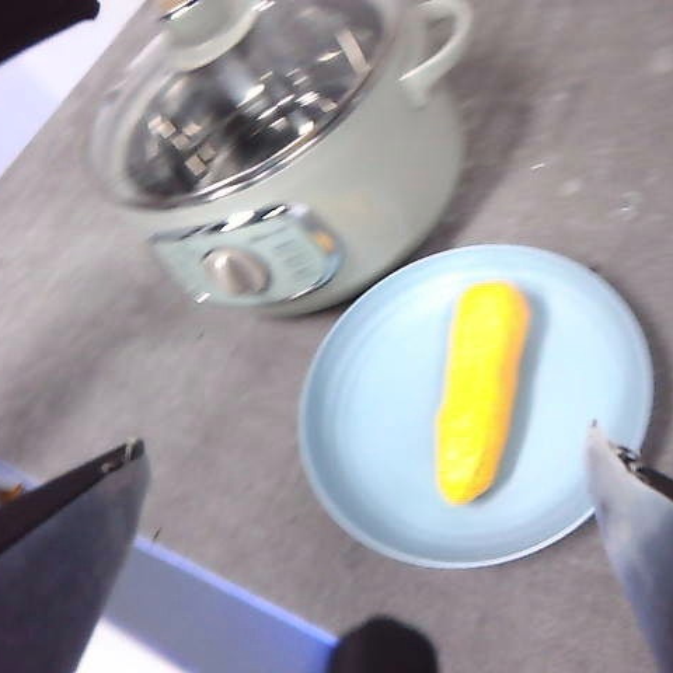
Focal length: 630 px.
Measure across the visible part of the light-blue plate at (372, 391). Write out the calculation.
Physical span ≈ 19.8 cm
Opposite edges: (369, 546), (577, 264)
Span in pixels = √((577 − 369)² + (546 − 264)²) = 350 px
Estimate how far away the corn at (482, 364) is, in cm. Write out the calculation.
Physical span ≈ 12.6 cm
Opposite edges: (458, 503), (497, 282)
Span in pixels = √((497 − 458)² + (503 − 282)²) = 224 px
Depth = focal length × physical span ÷ span in pixels = 630 × 12.6 ÷ 224 = 35.4 cm
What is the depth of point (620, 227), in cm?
40.2
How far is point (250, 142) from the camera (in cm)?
52.3
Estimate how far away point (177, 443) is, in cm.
45.0
